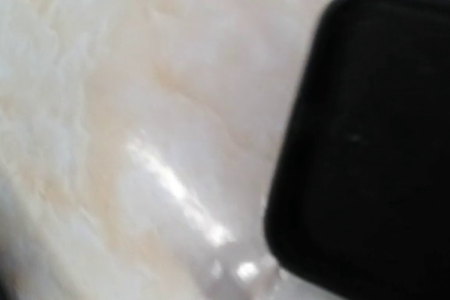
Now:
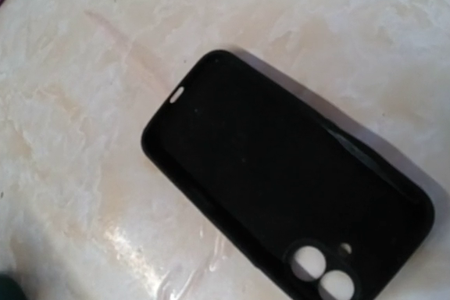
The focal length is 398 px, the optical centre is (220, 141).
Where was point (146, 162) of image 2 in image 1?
[157, 73]
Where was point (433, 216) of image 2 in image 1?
out of view
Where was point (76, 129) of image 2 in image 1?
[45, 27]
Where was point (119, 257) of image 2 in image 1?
[123, 238]
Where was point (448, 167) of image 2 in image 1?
out of view
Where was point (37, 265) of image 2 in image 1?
[11, 239]
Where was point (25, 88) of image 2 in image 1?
out of view
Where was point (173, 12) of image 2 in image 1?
out of view
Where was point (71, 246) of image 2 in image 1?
[50, 215]
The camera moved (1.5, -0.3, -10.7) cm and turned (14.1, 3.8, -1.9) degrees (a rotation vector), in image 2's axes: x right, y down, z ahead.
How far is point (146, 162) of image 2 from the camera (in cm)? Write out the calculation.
In image 1: (157, 73)
Lens distortion: small
Corrected for the turn = (157, 73) rotated by (-14.1, -3.8, 1.9) degrees = (131, 169)
Parallax in x = 131 − 146 = -15 px
Pixels from centre = 131 − 220 = -89 px
Depth = (focal length × move right − pixels from centre × move ahead) / parallax = (398 × 1.5 − (-89) × (-10.7)) / (-15) = (597 − 952.3) / (-15) = -355.3 / (-15) = 23.7 cm
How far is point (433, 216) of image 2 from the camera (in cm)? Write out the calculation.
In image 1: out of view, so can't triangulate
Depth ≈ 16.1 cm
